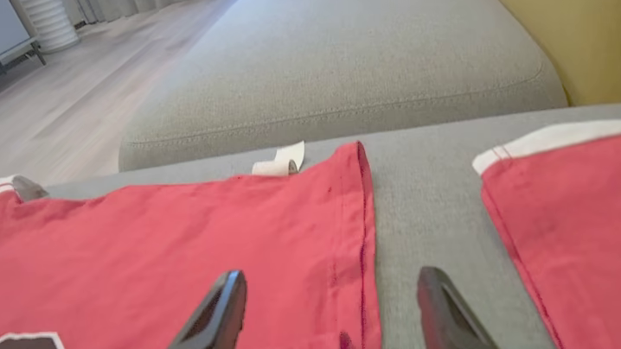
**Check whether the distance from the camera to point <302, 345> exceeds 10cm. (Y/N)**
Y.

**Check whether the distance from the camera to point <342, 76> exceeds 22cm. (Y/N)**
Y.

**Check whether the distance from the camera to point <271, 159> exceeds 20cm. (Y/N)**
Y.

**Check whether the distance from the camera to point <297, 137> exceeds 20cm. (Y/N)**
Y.

